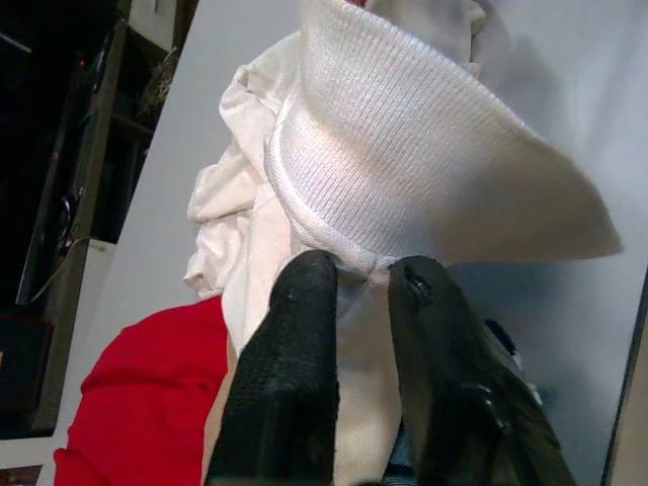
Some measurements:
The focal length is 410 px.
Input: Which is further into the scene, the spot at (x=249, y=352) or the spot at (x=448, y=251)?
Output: The more distant is the spot at (x=448, y=251).
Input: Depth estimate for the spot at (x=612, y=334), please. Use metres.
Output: 0.199 m.
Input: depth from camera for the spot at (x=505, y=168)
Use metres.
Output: Maybe 0.084 m.
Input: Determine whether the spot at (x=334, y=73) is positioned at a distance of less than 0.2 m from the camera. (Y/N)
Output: Y
